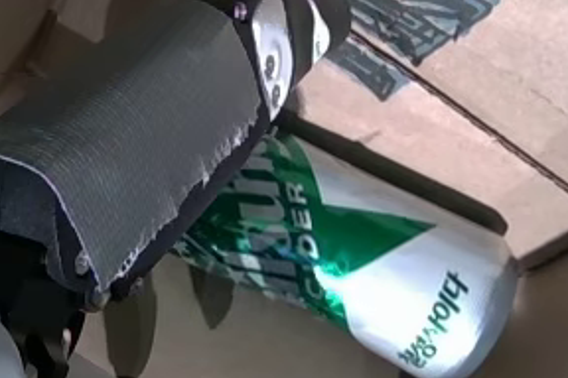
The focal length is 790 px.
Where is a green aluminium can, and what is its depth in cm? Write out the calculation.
Location: (306, 229)
Edges: (325, 316), (390, 186)
Apparent size = √((390 − 325)² + (316 − 186)²) = 145 px
Real size ≈ 4.4 cm
Distance = focal length × real size / apparent size = 790 × 4.4 / 145 = 24.0 cm
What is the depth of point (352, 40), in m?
0.219
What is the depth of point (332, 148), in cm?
24.9
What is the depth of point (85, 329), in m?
0.249
